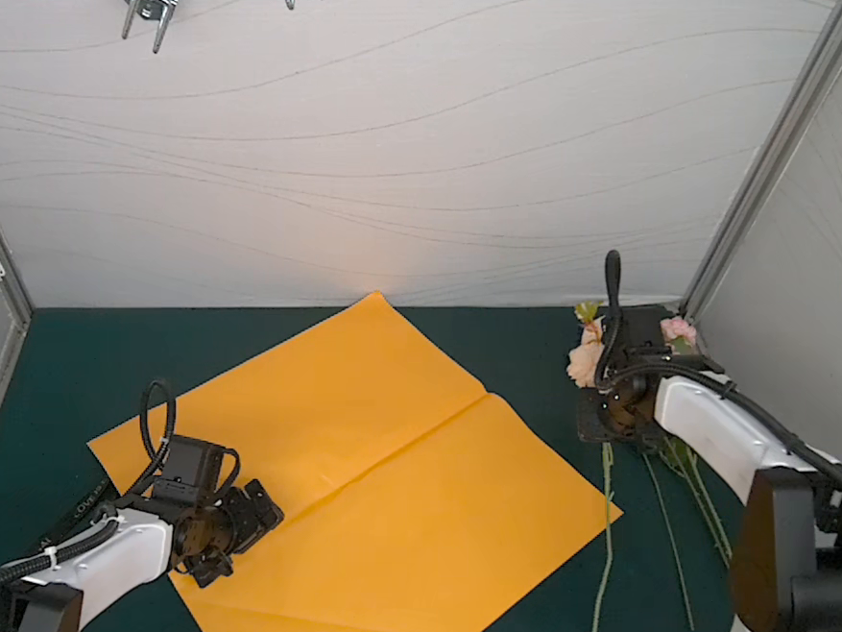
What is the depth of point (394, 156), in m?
1.034
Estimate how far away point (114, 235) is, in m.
1.145
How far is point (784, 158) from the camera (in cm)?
102.3
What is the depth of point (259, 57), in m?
0.918
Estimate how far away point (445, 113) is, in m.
0.988
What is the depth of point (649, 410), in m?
0.702
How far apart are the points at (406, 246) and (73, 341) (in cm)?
59.0
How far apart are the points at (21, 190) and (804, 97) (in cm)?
112.9
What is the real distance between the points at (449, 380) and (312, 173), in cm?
39.8
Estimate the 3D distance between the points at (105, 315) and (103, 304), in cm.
2.7
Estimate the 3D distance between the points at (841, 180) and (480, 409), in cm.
56.9
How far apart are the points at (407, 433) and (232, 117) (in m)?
0.527
